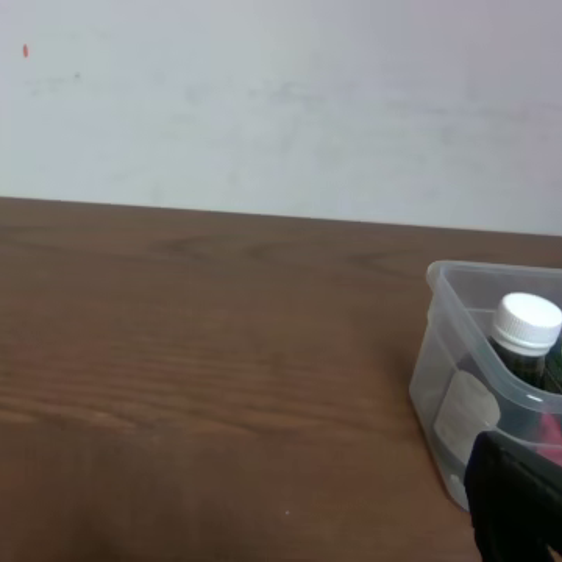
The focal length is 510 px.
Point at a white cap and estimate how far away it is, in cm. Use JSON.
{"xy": [528, 322], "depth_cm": 25.0}
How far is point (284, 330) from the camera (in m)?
0.419
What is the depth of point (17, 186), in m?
0.596
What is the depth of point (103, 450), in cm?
30.0
